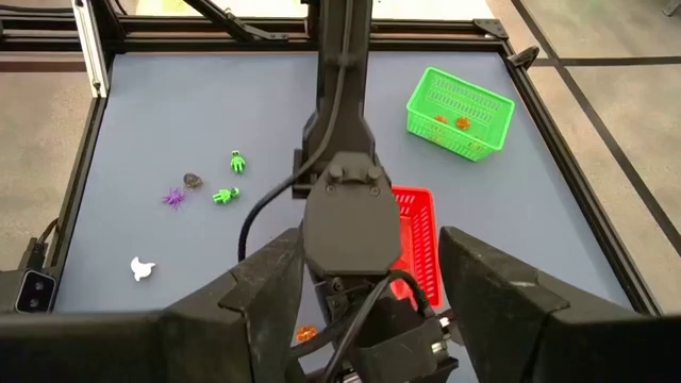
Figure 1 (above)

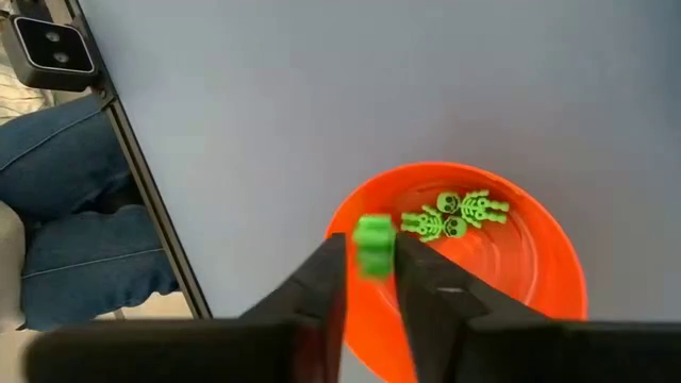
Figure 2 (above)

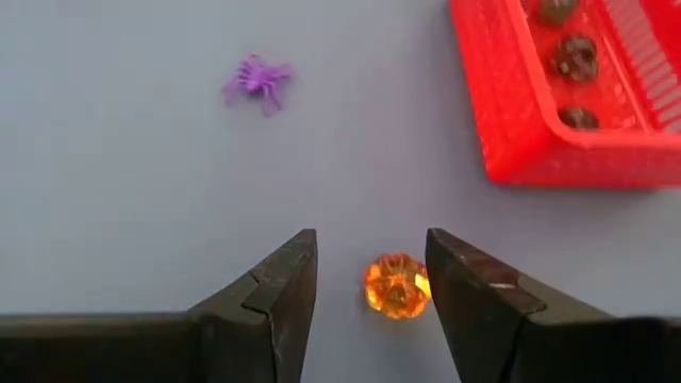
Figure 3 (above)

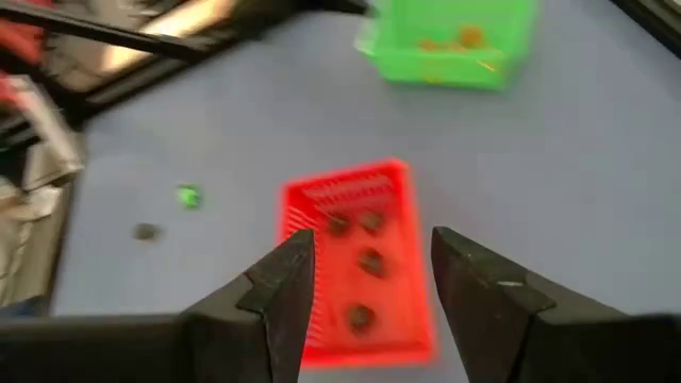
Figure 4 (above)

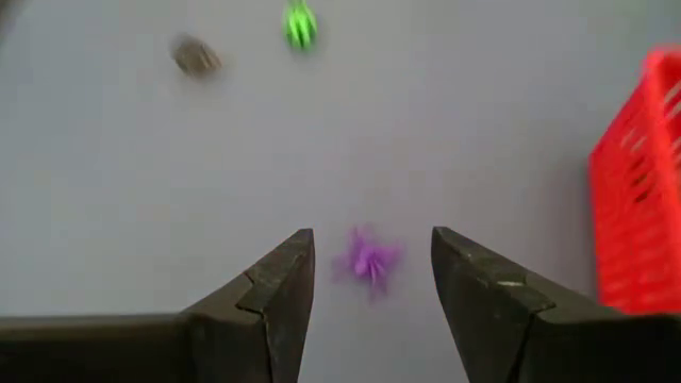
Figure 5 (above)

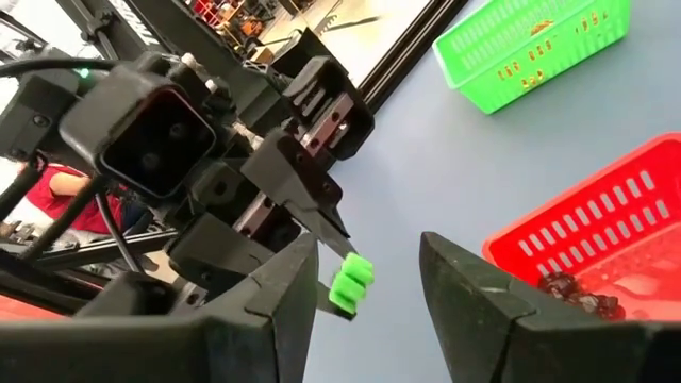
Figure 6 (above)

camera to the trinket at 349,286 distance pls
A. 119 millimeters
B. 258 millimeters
A.
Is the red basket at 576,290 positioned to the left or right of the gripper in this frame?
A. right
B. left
A.
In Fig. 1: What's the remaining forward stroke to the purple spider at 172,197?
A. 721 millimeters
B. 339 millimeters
B.
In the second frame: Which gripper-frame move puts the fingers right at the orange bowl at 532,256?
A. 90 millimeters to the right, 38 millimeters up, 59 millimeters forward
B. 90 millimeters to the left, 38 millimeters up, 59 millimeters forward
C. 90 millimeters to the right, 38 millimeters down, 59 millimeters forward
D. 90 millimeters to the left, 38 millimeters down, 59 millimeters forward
C.
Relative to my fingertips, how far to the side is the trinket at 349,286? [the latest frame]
6 millimeters to the left.
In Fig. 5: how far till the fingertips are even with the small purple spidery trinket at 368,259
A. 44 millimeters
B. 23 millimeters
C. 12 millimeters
A.
